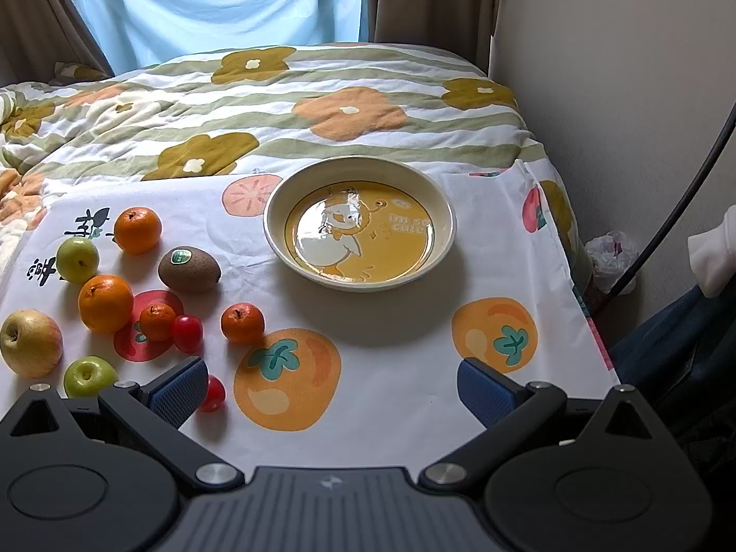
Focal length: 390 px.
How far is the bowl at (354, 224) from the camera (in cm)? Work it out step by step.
Real size ≈ 19.5 cm
Edge pixels: (263, 223), (456, 223)
Apparent size = 456 - 263 = 193 px
Distance from the camera = focal length × real size / apparent size = 390 × 19.5 / 193 = 39.4 cm
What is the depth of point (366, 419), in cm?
29.5
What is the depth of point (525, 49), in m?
1.034
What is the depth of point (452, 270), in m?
0.387
